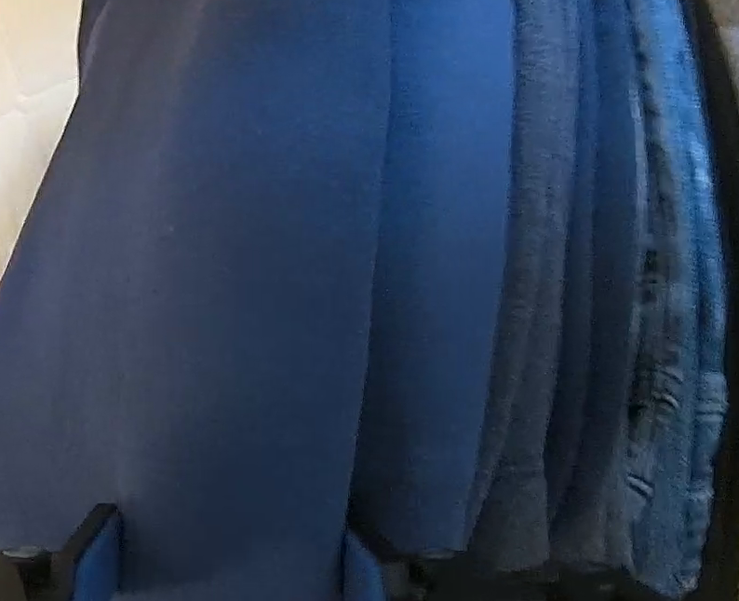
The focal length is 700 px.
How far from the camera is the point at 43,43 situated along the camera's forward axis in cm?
49.3

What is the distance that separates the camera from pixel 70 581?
91 millimetres

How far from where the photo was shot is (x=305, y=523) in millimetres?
122

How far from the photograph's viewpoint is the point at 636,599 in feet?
0.278

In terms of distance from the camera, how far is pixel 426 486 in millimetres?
140
